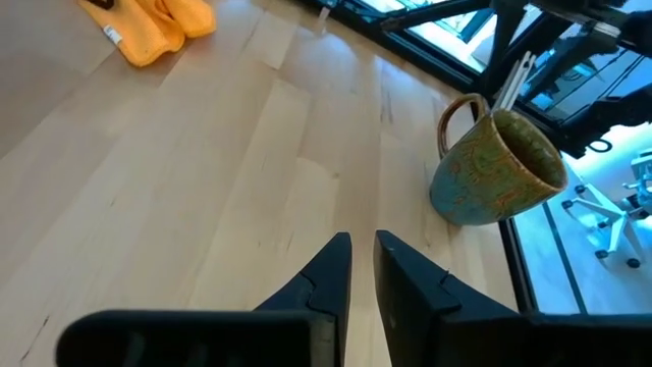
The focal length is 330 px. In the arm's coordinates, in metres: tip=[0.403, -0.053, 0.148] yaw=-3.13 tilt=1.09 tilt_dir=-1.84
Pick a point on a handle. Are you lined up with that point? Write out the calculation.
Handle: at (474, 98)
Going straight down, the gripper lands at: (237, 345)
Offset right in the image ~ 0.194 m
Offset up in the image ~ 0.253 m
Image right, in the arm's axes = (cos(yaw), sin(yaw)) = (cos(-3.13), sin(-3.13)) = (-1.000, -0.012)
Image up, in the arm's axes = (-sin(yaw), cos(yaw)) = (0.012, -1.000)
Move = offset right * image right + offset up * image up = 0.194 * (-1.000, -0.012) + 0.253 * (0.012, -1.000) = (-0.191, -0.255) m
Goal = tip + move = (0.403, -0.053) + (-0.191, -0.255) = (0.212, -0.308) m
Distance to move = sqrt((-0.191)**2 + (-0.255)**2) = 0.319 m
Lined up (within 0.02 m)? 0.319 >= 0.02, so no
